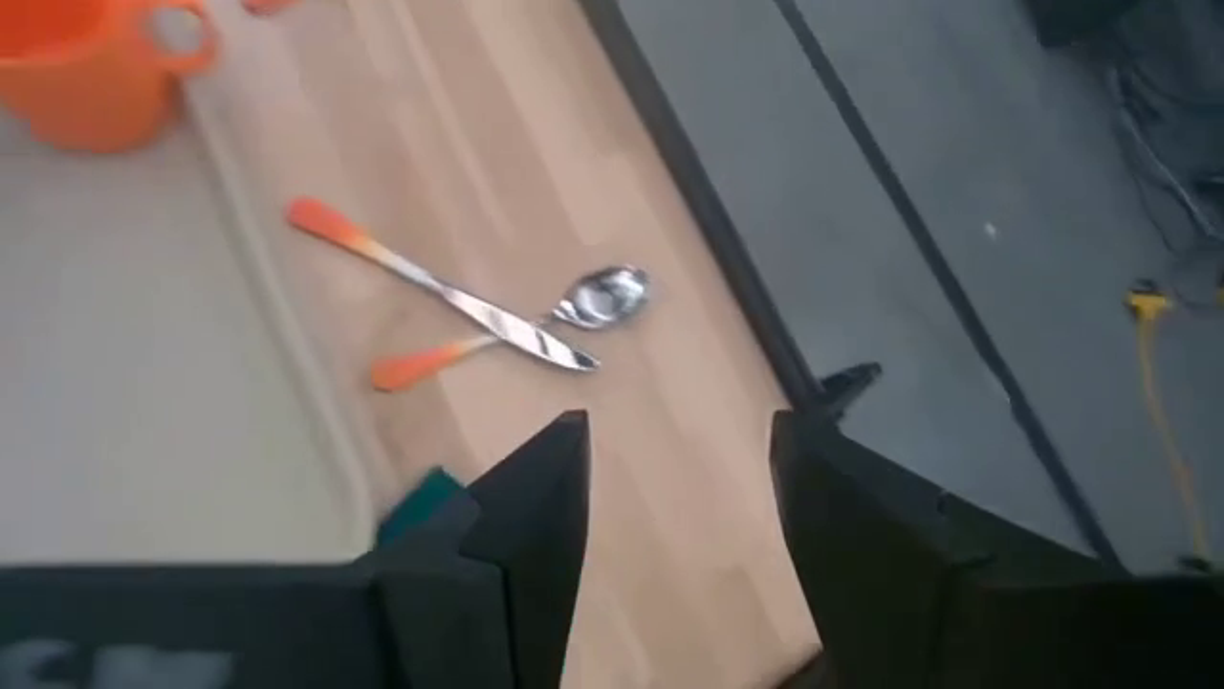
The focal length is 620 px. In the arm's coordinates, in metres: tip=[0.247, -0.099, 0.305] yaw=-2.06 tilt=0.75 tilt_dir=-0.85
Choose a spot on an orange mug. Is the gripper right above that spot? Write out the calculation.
Orange mug: pixel (90, 69)
Where the gripper would land: (476, 525)
Gap right in the picture ≈ -0.225 m
Gap up in the picture ≈ 0.221 m
Picture right, in the arm's axes = (cos(yaw), sin(yaw)) = (cos(-2.06), sin(-2.06)) = (-0.470, -0.883)
Picture up, in the arm's axes = (-sin(yaw), cos(yaw)) = (0.883, -0.470)
Move = gap right × picture right + gap up × picture up = -0.225 × (-0.470, -0.883) + 0.221 × (0.883, -0.470) = (0.301, 0.095) m
New position = tip + move = (0.247, -0.099) + (0.301, 0.095) = (0.548, -0.004) m
Distance to move = √(0.301² + 0.095²) = 0.316 m
Lined up (within 0.02 m)? 0.316 ≥ 0.02, so no
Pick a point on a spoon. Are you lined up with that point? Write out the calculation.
Spoon: pixel (605, 297)
Where the gripper would land: (476, 525)
Gap right in the picture ≈ 0.082 m
Gap up in the picture ≈ 0.164 m
Picture right, in the arm's axes = (cos(yaw), sin(yaw)) = (cos(-2.06), sin(-2.06)) = (-0.470, -0.883)
Picture up, in the arm's axes = (-sin(yaw), cos(yaw)) = (0.883, -0.470)
Move = gap right × picture right + gap up × picture up = 0.082 × (-0.470, -0.883) + 0.164 × (0.883, -0.470) = (0.106, -0.149) m
New position = tip + move = (0.247, -0.099) + (0.106, -0.149) = (0.353, -0.248) m
Distance to move = √(0.106² + (-0.149)²) = 0.183 m
Lined up (within 0.02 m)? 0.183 ≥ 0.02, so no
